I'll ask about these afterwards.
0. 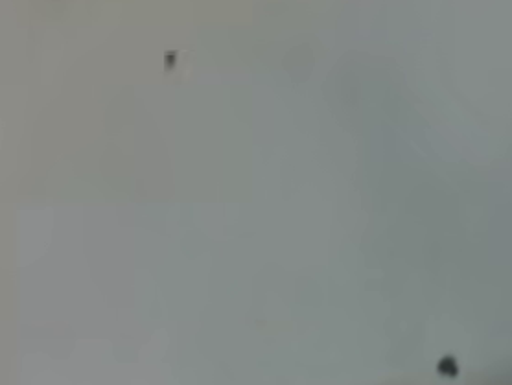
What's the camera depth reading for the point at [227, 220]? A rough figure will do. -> 191 mm.
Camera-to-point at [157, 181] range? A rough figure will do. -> 195 mm.
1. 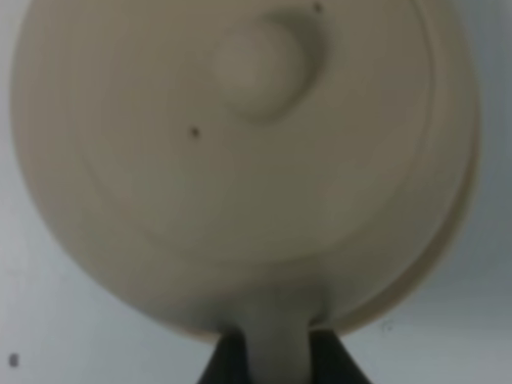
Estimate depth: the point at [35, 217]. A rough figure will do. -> 175 mm.
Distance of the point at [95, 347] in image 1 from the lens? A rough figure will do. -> 181 mm.
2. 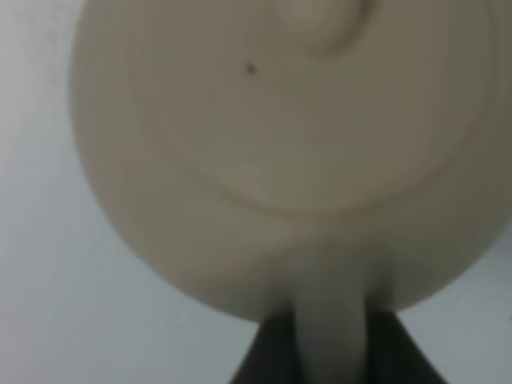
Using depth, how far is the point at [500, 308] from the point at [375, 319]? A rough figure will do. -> 161 mm.
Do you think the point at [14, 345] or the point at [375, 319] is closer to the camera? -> The point at [375, 319].
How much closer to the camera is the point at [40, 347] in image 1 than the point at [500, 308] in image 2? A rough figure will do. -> 74 mm.
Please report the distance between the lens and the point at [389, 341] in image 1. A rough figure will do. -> 177 mm.
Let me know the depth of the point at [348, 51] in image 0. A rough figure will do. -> 190 mm.
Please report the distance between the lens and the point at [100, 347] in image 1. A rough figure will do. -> 181 mm.
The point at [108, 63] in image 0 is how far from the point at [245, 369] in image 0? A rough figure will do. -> 59 mm.
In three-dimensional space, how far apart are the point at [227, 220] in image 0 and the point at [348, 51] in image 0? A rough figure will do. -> 35 mm.
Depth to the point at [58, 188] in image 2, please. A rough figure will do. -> 236 mm.
